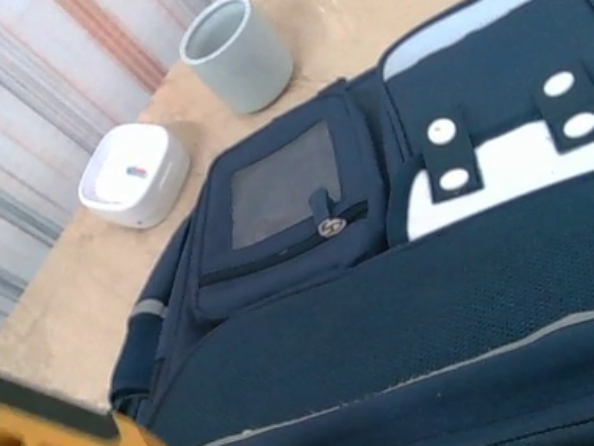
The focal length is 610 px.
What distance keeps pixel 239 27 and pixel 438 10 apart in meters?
0.164

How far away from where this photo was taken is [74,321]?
0.551 m

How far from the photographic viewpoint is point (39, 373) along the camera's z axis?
539 millimetres

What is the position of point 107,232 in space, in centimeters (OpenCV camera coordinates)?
(-18.8, 1.0, 59.6)

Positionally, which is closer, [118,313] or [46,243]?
[118,313]

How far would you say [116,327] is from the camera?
20.15 inches

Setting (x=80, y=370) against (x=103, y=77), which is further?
(x=103, y=77)

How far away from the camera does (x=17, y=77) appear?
645mm

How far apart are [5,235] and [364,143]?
0.473m

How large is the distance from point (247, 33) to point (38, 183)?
32.8 centimetres

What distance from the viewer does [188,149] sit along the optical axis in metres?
0.590

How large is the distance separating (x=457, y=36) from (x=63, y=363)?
0.413 m

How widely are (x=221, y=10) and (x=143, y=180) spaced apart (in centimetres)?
16.2

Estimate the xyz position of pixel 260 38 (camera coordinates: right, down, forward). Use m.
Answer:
(-0.031, -0.150, 0.514)

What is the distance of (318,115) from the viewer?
0.426 meters

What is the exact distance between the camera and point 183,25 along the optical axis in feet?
2.512

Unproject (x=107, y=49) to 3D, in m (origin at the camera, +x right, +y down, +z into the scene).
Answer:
(-0.218, -0.198, 0.705)

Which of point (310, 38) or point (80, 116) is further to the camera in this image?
point (80, 116)

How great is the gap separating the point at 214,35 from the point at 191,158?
11.2 centimetres

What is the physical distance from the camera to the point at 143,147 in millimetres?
560

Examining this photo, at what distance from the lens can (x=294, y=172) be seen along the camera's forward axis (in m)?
0.402
